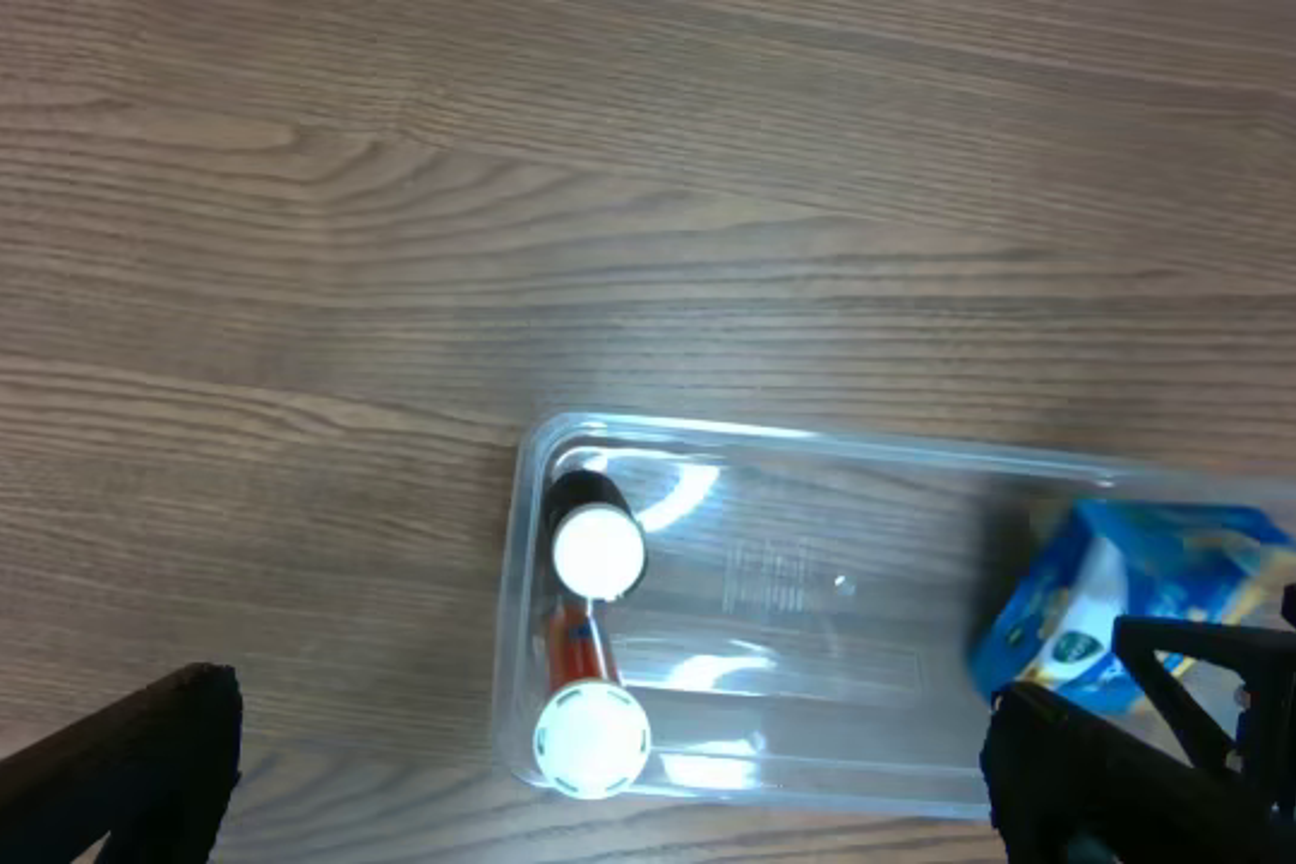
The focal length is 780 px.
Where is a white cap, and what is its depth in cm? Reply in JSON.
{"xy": [598, 538], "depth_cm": 24.9}
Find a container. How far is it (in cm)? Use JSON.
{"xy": [843, 548], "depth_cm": 37.7}
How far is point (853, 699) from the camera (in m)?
0.376
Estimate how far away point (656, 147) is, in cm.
37.3
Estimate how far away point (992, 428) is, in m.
0.386
